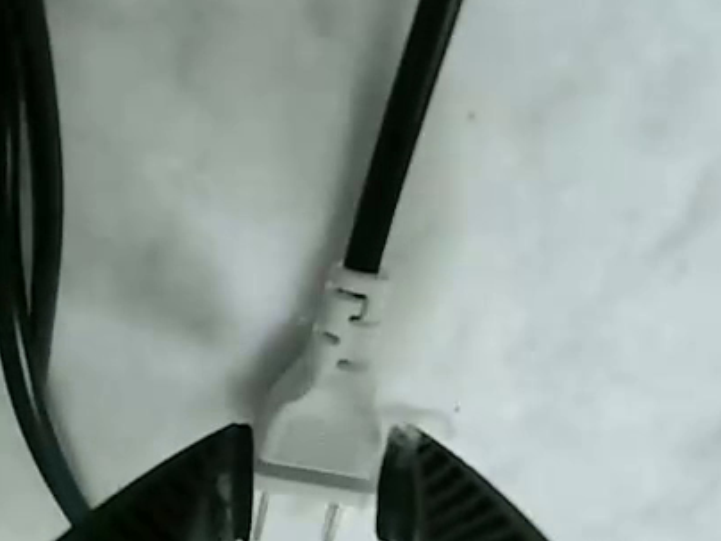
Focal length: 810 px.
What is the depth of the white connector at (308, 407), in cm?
13.1
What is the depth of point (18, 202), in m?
0.121
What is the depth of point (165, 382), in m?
0.139
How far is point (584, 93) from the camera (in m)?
0.110
